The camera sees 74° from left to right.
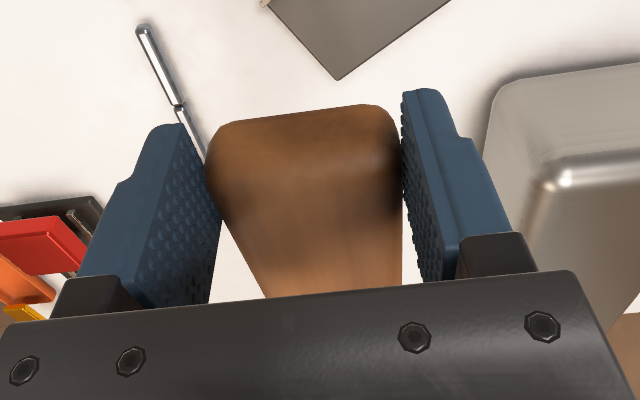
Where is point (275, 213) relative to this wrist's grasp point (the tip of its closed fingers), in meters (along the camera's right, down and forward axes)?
(-0.008, 0.017, -0.003)

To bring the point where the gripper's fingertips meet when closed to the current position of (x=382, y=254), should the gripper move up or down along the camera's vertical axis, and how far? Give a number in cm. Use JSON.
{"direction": "down", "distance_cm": 3.2}

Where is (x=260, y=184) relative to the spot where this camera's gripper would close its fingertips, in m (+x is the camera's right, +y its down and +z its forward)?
(-0.011, 0.009, -0.011)

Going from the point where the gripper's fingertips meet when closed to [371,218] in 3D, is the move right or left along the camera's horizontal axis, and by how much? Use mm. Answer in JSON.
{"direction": "right", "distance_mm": 21}

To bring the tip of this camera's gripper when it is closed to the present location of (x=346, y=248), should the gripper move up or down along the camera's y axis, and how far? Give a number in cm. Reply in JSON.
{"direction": "down", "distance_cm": 3.0}

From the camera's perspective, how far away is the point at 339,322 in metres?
0.065

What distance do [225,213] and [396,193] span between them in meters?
0.052

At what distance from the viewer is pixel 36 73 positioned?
394mm

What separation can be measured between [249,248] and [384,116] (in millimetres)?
62

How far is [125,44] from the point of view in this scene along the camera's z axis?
14.79 inches

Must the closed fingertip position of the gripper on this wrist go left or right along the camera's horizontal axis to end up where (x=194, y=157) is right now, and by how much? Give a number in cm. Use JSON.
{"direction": "left", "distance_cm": 3.1}

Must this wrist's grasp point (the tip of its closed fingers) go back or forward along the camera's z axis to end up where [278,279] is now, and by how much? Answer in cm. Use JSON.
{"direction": "forward", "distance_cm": 2.9}

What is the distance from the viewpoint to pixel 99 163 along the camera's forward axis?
0.479 m

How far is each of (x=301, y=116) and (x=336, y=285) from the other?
7.0 centimetres

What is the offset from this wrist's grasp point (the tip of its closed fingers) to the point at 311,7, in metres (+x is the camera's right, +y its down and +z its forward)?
(-0.001, -0.144, 0.217)

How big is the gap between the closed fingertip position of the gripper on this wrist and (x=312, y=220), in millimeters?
20

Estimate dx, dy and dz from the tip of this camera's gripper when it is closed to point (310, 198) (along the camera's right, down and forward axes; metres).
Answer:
(0.003, 0.013, -0.008)

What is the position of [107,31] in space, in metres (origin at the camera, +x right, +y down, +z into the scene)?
(-0.183, -0.145, 0.367)

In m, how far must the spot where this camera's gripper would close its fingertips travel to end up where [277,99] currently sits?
0.307

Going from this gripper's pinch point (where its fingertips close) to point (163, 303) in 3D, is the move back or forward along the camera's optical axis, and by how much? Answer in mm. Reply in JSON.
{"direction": "back", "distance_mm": 35}
